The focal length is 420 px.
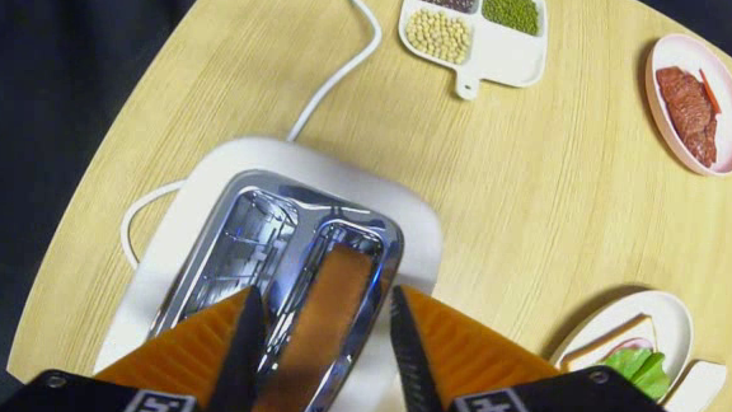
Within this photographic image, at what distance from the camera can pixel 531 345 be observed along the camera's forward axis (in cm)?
34.3

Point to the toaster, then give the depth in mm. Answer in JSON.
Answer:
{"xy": [267, 290], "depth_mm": 173}

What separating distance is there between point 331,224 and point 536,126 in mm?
287

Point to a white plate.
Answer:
(662, 313)

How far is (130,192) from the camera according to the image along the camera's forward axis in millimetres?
335

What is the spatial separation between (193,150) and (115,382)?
299mm

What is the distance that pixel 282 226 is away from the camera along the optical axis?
7.11 inches

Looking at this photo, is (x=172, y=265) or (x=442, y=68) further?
(x=442, y=68)

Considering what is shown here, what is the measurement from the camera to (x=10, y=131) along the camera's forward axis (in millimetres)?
497

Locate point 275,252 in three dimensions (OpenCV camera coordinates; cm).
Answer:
(-3.9, 2.4, 17.8)

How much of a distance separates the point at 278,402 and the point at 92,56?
0.796m

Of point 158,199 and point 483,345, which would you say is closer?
point 483,345

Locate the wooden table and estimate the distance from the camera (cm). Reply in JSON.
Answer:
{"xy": [522, 200], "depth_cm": 36.7}

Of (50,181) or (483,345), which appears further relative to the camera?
(50,181)

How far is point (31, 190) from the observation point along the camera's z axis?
0.586m

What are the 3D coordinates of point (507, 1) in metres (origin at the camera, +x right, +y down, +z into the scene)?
(0.162, -0.246, 0.385)

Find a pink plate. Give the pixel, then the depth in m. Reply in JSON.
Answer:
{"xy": [669, 60], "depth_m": 0.395}

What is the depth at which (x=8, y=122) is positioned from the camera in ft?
1.591

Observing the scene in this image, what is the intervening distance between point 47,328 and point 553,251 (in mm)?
488

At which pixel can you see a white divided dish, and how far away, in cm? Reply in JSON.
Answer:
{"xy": [508, 62], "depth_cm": 37.4}

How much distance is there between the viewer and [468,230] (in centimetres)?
35.8

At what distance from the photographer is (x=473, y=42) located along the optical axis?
0.372 metres

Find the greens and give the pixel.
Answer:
[641, 369]
